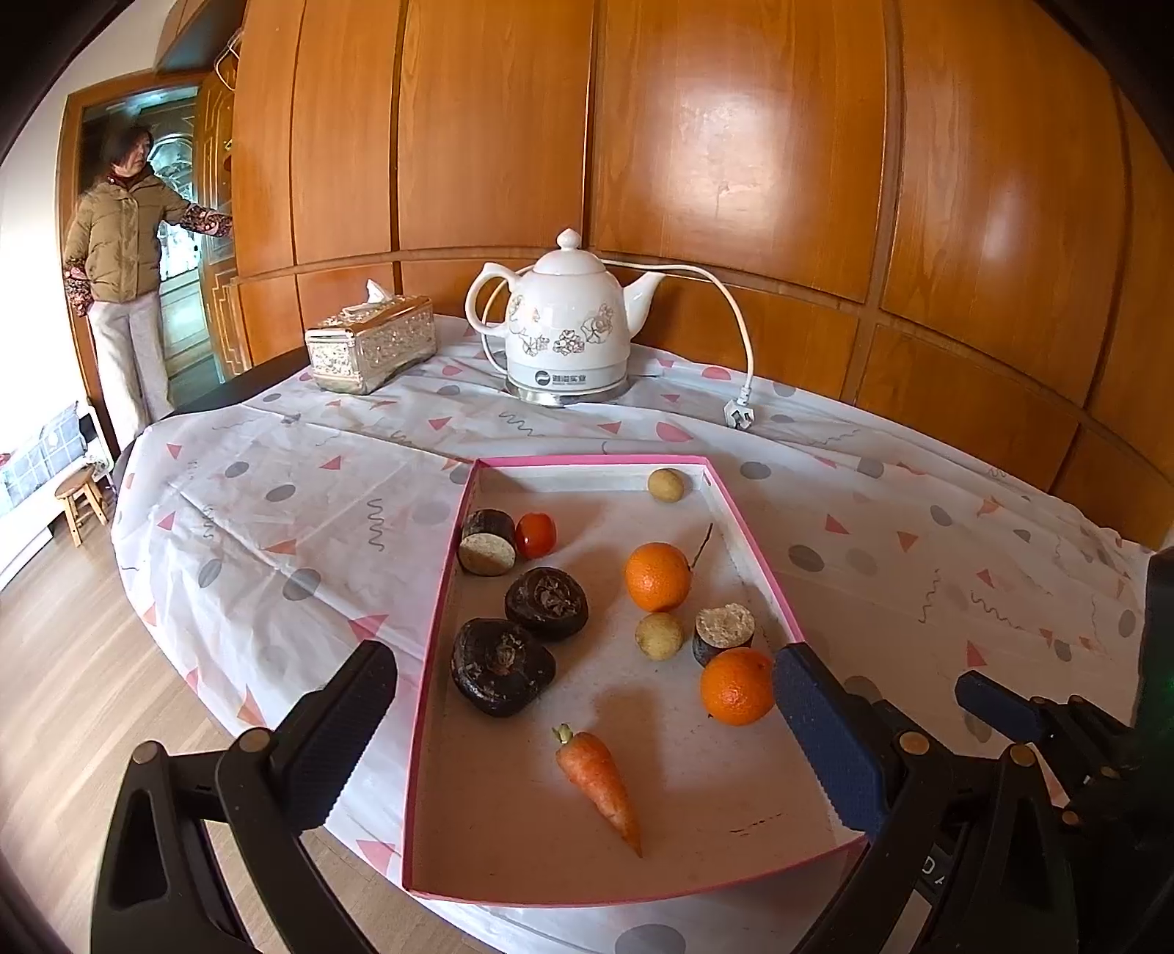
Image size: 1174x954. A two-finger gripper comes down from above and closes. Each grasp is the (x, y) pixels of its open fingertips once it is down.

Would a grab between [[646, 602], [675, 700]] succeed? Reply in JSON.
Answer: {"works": true}

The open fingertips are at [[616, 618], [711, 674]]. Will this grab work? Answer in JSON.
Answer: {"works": false, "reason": "blocked"}

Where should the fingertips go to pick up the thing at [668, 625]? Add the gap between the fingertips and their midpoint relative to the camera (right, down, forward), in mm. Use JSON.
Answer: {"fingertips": [[642, 614], [671, 684]], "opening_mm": 48, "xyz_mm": [39, 73, 229]}

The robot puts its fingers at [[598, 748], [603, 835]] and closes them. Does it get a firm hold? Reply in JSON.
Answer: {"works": false, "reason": "finger_hits_object"}

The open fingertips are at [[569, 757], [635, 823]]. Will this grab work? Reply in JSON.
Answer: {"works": false, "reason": "too_narrow"}

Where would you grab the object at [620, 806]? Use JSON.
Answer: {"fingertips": [[557, 812], [641, 768]]}

